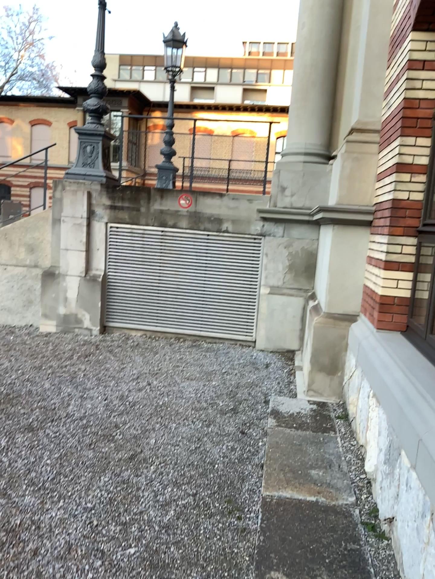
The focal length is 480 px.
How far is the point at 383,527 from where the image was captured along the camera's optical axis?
8.90 ft

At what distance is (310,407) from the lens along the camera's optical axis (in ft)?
14.9

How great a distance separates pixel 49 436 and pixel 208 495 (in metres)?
1.39

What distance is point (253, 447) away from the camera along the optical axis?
3.71m

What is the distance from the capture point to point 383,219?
3.91 metres

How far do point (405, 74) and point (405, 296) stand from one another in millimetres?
1719

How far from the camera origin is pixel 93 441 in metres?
3.64

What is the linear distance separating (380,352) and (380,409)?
57 cm

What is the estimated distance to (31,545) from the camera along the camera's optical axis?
8.06ft

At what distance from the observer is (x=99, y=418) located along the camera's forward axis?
4066 millimetres

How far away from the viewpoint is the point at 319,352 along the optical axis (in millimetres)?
4820

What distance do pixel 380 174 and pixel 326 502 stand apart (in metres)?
2.51

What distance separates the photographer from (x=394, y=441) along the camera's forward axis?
2.62m

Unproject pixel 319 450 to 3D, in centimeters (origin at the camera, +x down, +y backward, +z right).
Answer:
(127, -366, 78)

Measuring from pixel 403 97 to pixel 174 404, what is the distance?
3.26 metres

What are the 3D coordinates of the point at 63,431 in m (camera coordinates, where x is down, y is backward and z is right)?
(1.16, -3.76, -1.20)

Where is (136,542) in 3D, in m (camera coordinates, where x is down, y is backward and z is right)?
(1.36, -2.53, -0.42)

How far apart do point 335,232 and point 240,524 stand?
307 cm
